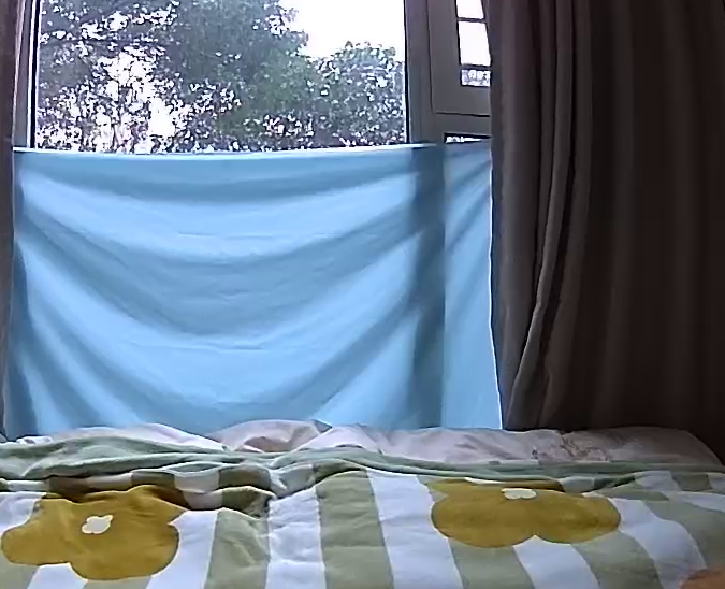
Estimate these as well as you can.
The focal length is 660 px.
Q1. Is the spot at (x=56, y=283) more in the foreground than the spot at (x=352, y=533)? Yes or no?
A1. No.

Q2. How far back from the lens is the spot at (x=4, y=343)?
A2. I'd say 4.1 ft.

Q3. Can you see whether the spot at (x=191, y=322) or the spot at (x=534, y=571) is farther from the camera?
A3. The spot at (x=191, y=322) is farther.

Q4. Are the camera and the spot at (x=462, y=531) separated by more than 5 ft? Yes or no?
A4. No.

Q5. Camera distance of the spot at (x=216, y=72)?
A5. Somewhere near 4.6 ft.

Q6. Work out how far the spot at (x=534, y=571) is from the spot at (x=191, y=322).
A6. Best guess: 3.1 ft.

